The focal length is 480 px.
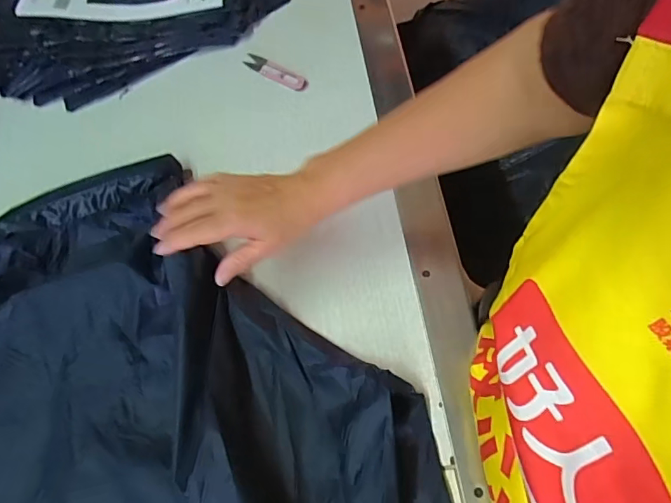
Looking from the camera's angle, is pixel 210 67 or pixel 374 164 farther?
pixel 210 67

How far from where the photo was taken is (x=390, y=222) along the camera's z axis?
0.510m

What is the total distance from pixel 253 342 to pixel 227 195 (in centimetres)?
14.3

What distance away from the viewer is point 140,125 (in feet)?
2.075

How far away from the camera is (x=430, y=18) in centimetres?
106.1

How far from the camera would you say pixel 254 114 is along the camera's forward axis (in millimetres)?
620

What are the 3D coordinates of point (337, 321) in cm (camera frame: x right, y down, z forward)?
(0.3, 7.0, 48.4)

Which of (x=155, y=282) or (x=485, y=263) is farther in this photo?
(x=485, y=263)

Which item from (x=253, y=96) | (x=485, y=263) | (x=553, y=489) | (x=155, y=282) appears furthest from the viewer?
(x=485, y=263)

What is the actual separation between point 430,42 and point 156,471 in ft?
3.173

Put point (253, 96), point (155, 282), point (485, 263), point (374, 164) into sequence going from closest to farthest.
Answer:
point (374, 164), point (155, 282), point (253, 96), point (485, 263)

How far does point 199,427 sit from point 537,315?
0.287 metres

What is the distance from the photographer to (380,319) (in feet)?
1.571

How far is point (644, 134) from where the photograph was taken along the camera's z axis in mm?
193

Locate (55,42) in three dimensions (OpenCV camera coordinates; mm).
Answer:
(-381, -285, 673)

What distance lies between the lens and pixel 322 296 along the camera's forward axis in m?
0.497

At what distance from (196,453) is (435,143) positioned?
31.4 centimetres

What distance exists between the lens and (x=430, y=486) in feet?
1.351

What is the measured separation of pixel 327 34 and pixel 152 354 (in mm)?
454

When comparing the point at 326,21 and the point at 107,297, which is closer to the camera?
the point at 107,297

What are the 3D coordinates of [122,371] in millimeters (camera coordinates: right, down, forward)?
(-214, 120, 493)

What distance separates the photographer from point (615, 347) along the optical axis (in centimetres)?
19.7

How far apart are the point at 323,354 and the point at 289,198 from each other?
15.0 centimetres
